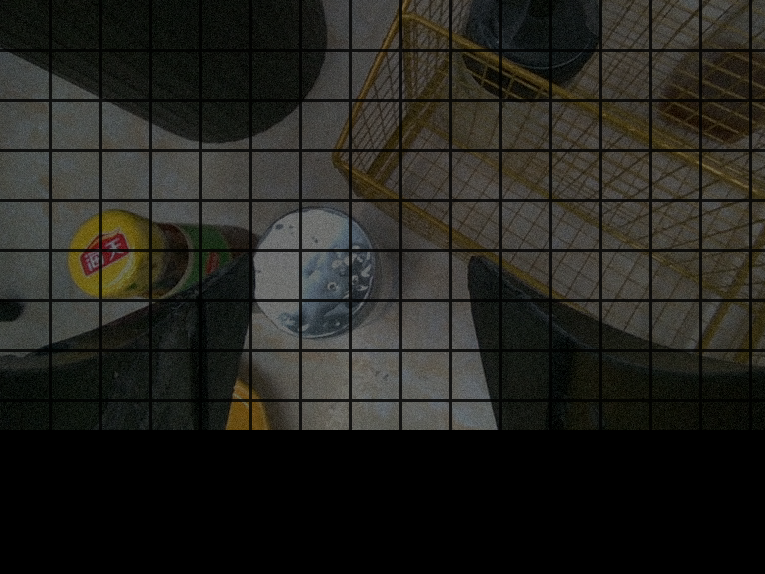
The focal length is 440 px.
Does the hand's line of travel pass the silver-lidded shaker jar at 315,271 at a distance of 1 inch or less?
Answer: no
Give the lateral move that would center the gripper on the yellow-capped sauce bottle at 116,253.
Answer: left: 3.5 inches
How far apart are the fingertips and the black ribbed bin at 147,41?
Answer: 6.4 inches
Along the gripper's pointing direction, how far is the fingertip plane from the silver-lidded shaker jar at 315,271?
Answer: 0.7 inches
